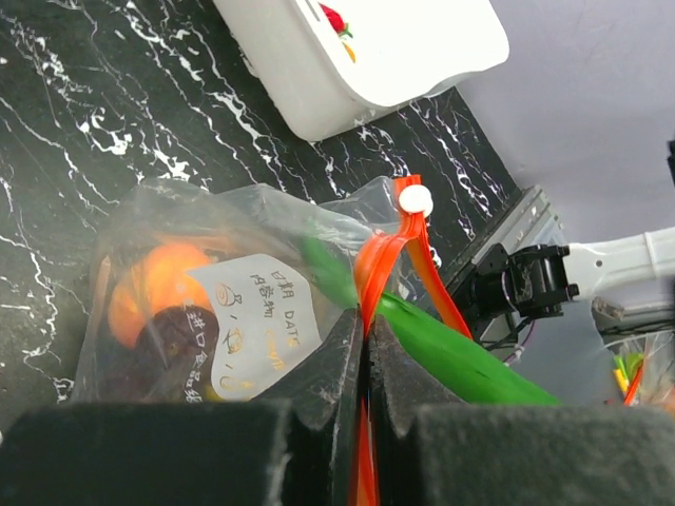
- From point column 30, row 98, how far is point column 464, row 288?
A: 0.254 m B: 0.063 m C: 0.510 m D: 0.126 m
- C
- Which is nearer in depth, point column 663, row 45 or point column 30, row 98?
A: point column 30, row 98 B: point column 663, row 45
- A
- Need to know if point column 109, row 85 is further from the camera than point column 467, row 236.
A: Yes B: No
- B
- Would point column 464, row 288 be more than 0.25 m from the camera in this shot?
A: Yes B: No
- A
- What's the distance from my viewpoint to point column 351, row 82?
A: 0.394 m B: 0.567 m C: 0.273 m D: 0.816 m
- A
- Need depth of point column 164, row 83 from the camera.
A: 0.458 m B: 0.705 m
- A
